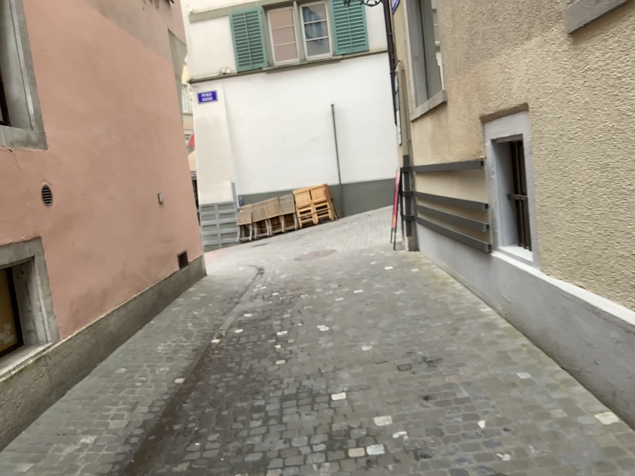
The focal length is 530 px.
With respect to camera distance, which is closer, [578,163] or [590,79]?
[590,79]

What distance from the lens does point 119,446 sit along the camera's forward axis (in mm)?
3162

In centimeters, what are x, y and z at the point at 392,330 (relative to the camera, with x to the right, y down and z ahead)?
(68, 78, 454)

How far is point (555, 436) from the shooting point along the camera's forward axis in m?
2.59

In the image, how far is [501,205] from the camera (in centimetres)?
433

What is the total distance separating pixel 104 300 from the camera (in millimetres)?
4887

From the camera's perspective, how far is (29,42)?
13.4 ft

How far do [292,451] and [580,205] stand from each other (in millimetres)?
2027

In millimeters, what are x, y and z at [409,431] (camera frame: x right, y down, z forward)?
(520, 1034, 2848)

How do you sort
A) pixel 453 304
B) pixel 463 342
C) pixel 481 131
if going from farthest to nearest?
pixel 453 304
pixel 481 131
pixel 463 342

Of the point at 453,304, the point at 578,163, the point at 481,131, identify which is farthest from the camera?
the point at 453,304

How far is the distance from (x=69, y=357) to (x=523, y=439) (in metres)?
3.27

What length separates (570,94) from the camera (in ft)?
9.39

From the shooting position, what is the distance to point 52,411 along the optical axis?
3.66m

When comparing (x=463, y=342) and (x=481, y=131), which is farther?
(x=481, y=131)

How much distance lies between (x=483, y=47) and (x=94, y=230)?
369 centimetres

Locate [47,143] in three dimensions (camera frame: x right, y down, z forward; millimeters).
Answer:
(-2071, -739, 4160)

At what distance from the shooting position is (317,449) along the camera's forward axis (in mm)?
2809

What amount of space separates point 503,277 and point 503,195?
67 cm

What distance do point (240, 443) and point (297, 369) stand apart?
3.48 feet

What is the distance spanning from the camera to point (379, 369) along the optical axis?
148 inches

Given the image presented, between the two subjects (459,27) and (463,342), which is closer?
(463,342)

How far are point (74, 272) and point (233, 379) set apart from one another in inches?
65.0
